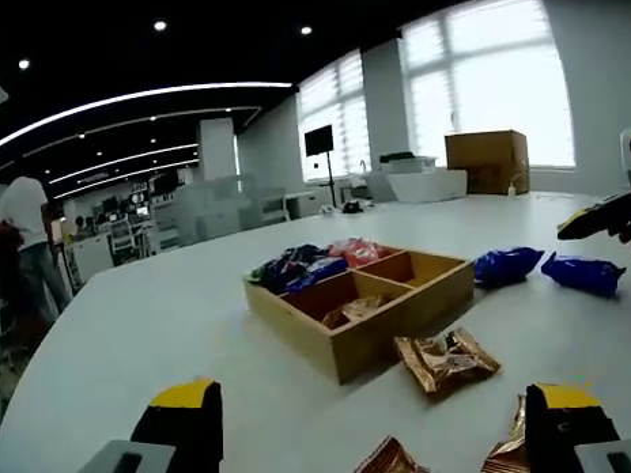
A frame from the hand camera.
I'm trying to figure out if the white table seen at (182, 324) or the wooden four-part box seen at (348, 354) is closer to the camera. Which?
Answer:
the wooden four-part box
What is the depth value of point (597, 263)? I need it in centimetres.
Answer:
21.9 centimetres
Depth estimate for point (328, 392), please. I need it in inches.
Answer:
7.7 inches
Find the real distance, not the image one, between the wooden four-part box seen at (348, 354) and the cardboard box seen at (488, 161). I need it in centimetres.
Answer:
168.8 centimetres
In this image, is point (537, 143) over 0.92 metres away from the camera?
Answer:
yep
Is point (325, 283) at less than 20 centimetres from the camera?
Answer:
nope
